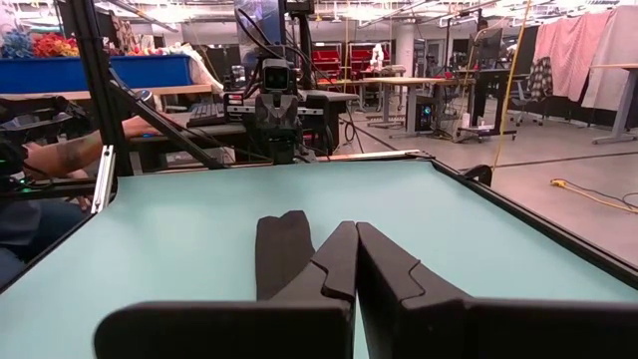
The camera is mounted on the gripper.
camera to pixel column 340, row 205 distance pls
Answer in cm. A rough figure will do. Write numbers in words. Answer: Sixty centimetres
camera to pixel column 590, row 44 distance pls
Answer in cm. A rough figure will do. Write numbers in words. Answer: Four hundred eighteen centimetres
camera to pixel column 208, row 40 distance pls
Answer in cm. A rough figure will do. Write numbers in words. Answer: Four hundred twenty-three centimetres
